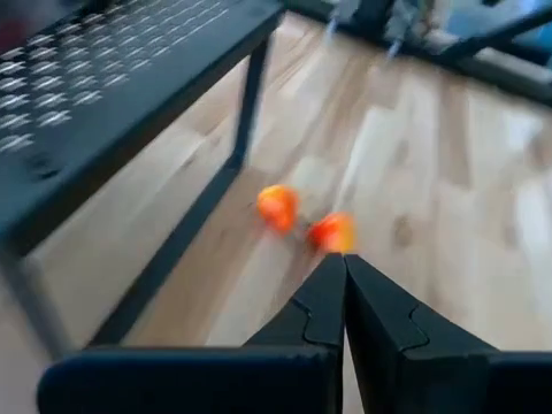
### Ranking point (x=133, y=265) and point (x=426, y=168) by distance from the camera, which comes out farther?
point (x=426, y=168)

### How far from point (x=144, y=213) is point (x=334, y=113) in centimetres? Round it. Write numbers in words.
twenty-five centimetres

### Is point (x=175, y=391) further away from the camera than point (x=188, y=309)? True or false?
false

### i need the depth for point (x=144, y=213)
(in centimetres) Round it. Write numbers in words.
twenty-eight centimetres

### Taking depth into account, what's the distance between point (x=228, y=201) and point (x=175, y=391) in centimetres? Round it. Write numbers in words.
twenty-seven centimetres

